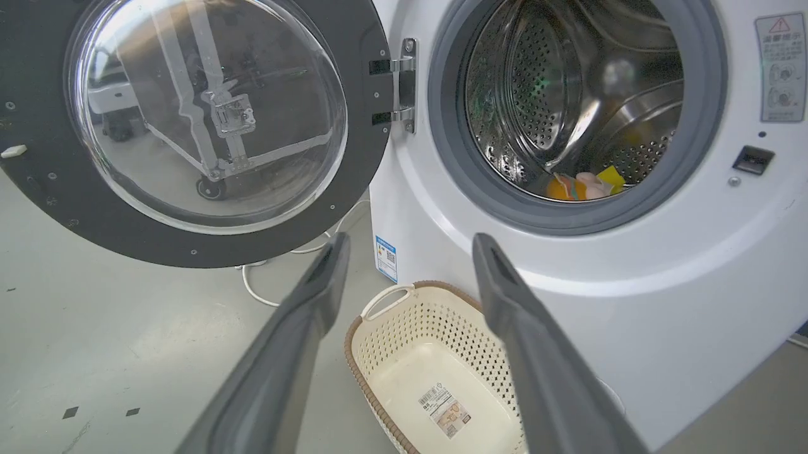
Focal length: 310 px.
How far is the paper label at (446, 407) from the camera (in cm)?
54.0
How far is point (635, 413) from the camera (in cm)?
41.9
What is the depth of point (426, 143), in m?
0.523
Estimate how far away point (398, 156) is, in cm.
56.4
